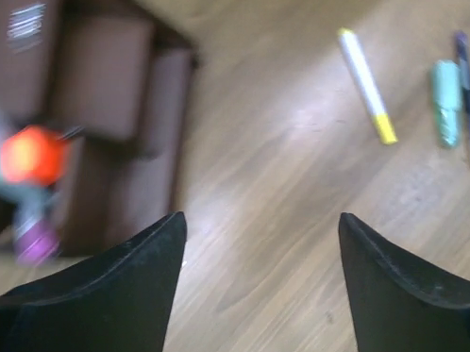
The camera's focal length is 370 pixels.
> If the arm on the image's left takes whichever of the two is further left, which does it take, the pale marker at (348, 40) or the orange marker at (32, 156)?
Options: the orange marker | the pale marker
the orange marker
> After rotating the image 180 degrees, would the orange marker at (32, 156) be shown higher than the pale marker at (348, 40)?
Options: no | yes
yes
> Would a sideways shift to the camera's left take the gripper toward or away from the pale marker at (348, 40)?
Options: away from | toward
away from
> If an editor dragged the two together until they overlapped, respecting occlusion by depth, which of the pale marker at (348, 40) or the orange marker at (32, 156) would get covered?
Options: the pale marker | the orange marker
the pale marker
